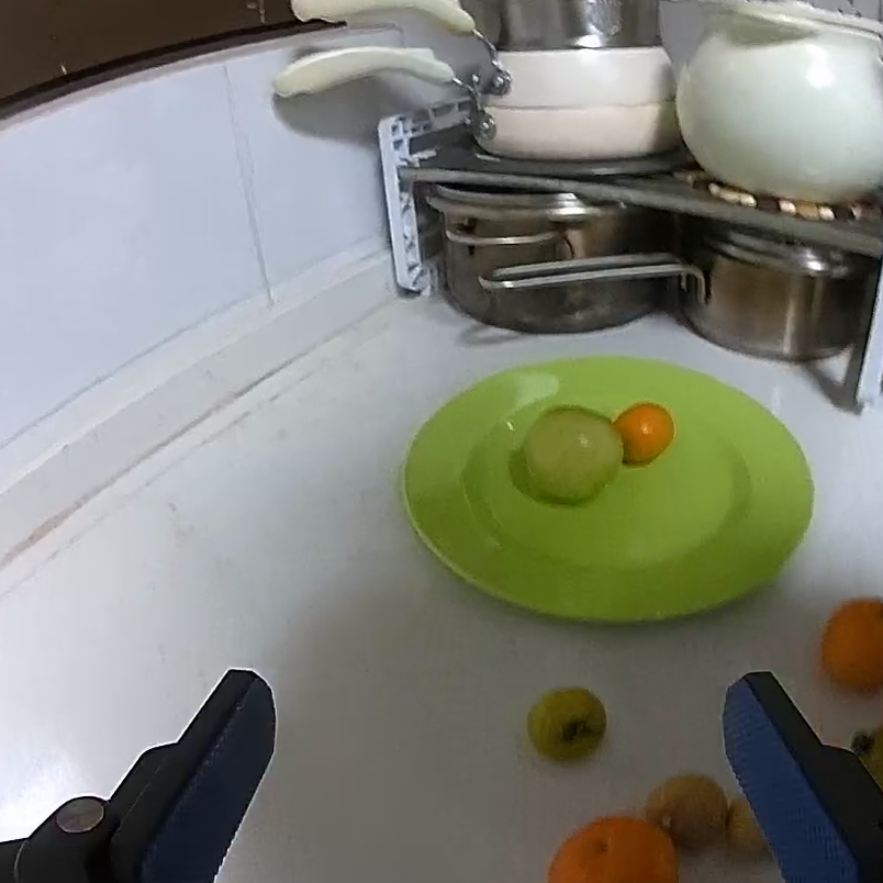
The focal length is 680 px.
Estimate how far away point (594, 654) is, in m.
0.286
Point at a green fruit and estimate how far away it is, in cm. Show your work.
Position in the image: (563, 723)
Edge pixels: (526, 723), (605, 723)
Apparent span = 605 - 526 = 79 px
Real span ~ 2.9 cm
Distance = focal length * real span / apparent span = 680 * 2.9 / 79 = 25.0 cm
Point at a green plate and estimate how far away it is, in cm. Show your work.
Position in the image: (692, 529)
Edge pixels: (403, 489), (812, 489)
Apparent span = 812 - 403 = 409 px
Real span ~ 21.6 cm
Distance = focal length * real span / apparent span = 680 * 21.6 / 409 = 35.9 cm
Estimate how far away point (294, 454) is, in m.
0.415
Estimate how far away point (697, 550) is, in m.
0.320
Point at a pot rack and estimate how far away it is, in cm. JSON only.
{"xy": [424, 143], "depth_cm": 50.4}
